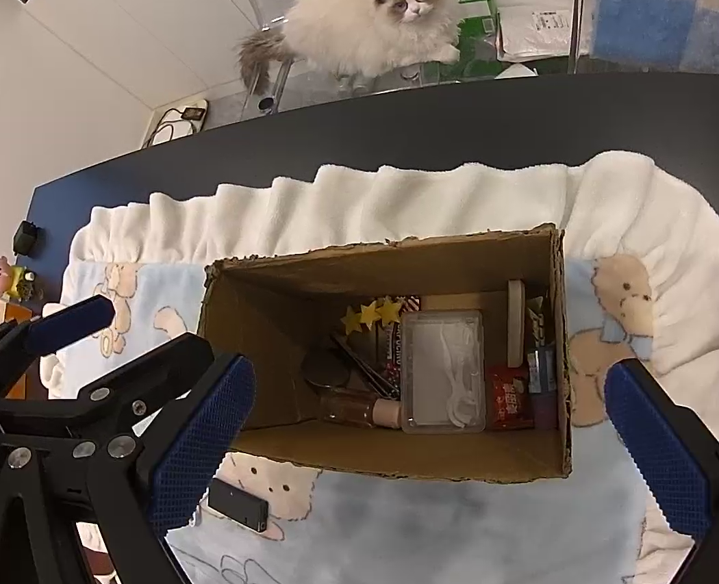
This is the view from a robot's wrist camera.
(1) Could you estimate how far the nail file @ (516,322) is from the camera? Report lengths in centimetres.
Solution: 25.3 cm.
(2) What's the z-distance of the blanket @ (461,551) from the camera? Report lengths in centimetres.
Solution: 27.0 cm.
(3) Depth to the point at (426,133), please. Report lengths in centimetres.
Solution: 35.6 cm.
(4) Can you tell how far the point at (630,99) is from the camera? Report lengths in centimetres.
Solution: 27.9 cm.
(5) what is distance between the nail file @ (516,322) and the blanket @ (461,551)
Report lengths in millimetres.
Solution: 183 mm.
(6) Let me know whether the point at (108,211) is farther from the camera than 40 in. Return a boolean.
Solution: False
